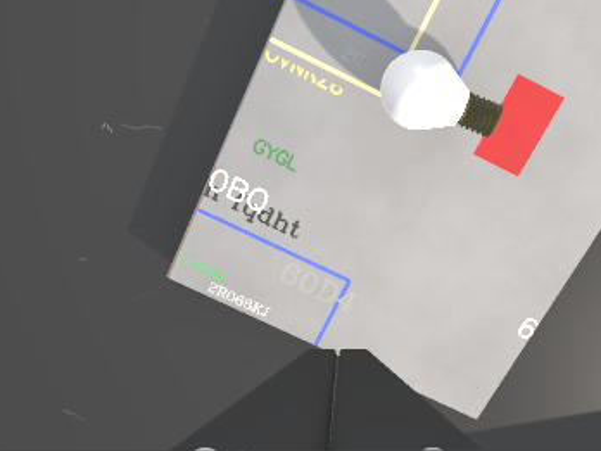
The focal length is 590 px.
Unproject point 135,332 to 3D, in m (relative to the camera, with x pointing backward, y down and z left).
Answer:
(-0.302, 0.053, 0.081)

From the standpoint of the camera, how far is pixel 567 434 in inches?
11.40

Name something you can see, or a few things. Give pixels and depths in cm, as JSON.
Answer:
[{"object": "bulb", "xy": [434, 95], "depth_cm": 20.7}, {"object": "book", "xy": [527, 33], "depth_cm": 22.3}]

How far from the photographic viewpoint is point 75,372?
1.030ft

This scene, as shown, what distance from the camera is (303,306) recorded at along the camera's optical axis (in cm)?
27.1

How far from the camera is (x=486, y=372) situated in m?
0.27

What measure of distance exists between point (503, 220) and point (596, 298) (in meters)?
0.07

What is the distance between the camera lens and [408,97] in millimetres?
208

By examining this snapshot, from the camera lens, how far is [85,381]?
31.5 centimetres

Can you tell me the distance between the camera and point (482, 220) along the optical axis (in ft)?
0.81

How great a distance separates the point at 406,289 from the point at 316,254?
0.04 meters

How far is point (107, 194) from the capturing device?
0.28 meters

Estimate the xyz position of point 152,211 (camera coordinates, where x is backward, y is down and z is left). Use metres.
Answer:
(-0.281, -0.007, 0.068)
